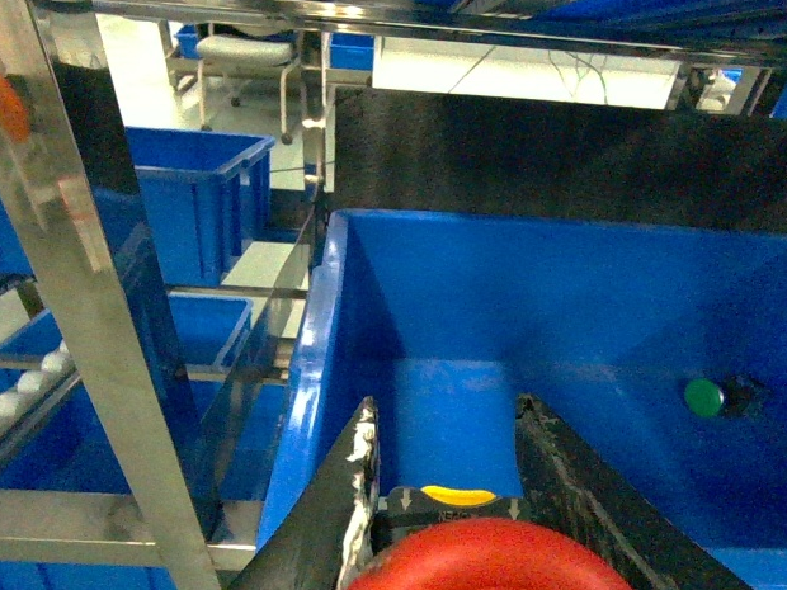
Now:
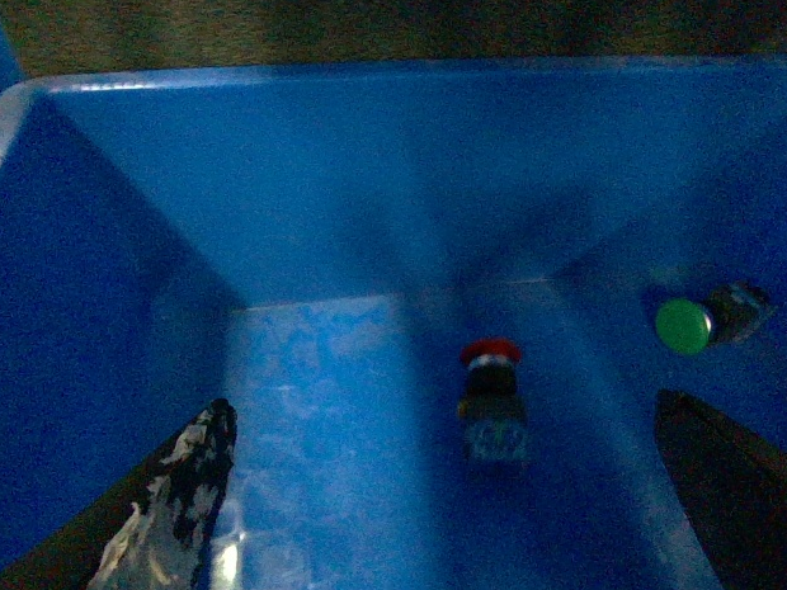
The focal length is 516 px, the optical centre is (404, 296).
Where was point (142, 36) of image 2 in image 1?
[398, 196]
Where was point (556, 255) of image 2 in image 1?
[613, 347]
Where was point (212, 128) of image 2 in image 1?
[424, 244]
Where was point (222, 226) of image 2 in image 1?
[411, 300]
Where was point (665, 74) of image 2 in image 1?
[679, 236]
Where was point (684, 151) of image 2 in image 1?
[697, 283]
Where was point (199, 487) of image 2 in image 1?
on the gripper
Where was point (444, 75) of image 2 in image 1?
[552, 227]
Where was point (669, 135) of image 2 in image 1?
[685, 272]
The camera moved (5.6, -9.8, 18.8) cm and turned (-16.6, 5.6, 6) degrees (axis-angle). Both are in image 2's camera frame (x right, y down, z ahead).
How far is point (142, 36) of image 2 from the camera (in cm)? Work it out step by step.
In image 1: (398, 196)
Lens distortion: small
With the camera's turn undone = (398, 196) rotated by (16.6, -5.6, -6) degrees = (324, 30)
Disparity in x = 324 - 142 = 182 px
Pixels from centre = 324 - 404 = -80 px
Depth = (focal length × move right - pixels from centre × move ahead) / disparity = (516 × 5.6 - (-80) × 18.8) / 182 = (2889.6 - (-1504)) / 182 = 4393.6 / 182 = 24.1 cm
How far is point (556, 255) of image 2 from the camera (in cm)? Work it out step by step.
In image 1: (613, 347)
Lens distortion: small
With the camera's turn undone = (613, 347) rotated by (16.6, -5.6, -6) degrees = (556, 178)
Disparity in y = 178 - 255 = -77 px
Pixels from centre = 178 - 296 = -118 px
Depth = (focal length × move down - pixels from centre × move ahead) / disparity = (516 × (-9.8) - (-118) × 18.8) / (-77) = (-5056.8 - (-2218.4)) / (-77) = -2838.4 / (-77) = 36.9 cm
